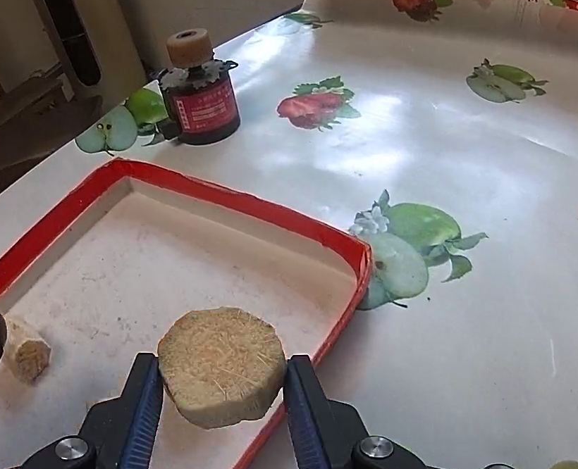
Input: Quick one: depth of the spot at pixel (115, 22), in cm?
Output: I'd estimate 169.7 cm.
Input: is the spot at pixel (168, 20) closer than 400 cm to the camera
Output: yes
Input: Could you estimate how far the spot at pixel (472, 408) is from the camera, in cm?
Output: Maybe 18.2 cm.
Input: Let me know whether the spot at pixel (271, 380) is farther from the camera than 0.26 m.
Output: no
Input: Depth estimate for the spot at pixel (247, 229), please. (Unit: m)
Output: The depth is 0.267 m.
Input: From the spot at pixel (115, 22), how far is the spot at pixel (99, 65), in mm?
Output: About 223 mm apart.
